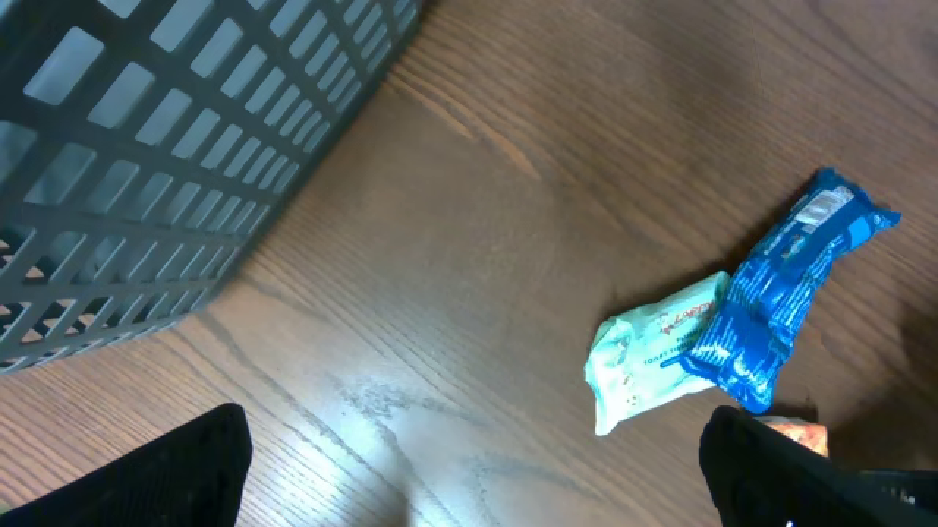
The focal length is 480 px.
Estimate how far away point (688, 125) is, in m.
0.37
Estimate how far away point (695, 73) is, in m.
0.37
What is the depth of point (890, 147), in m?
0.36
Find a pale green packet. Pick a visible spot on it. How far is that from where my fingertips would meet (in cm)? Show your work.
Where the fingertips would meet: pixel (467, 432), depth: about 9.5 cm
Pale green packet: pixel (636, 381), depth: about 32.6 cm
Forward = object depth - fingertip depth = 32.6 - 9.5 = 23.1 cm
Right of the fingertips: about 11.4 cm
Down from the fingertips: about 4.6 cm
Total distance = sqrt(forward^2 + right^2 + down^2) = sqrt(23.1^2 + 11.4^2 + 4.6^2) = 26.2 cm
